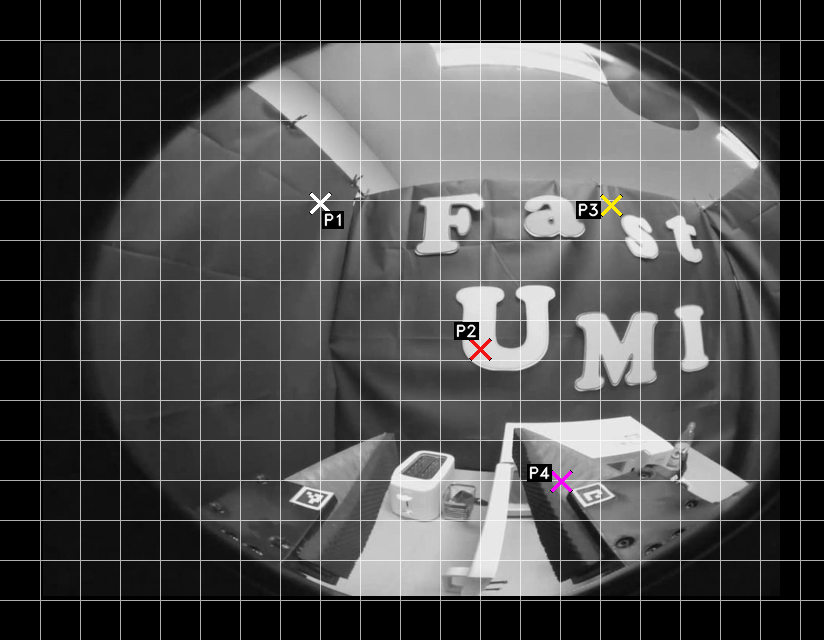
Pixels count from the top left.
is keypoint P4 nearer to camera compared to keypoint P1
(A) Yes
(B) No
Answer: (A) Yes
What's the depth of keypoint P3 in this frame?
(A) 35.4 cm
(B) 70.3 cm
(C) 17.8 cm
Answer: (B) 70.3 cm
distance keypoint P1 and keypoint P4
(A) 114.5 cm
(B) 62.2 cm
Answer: (A) 114.5 cm
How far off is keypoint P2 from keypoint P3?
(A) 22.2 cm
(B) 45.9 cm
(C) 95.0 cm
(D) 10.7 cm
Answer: (C) 95.0 cm
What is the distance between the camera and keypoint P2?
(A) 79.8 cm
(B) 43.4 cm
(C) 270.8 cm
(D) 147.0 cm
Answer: (A) 79.8 cm
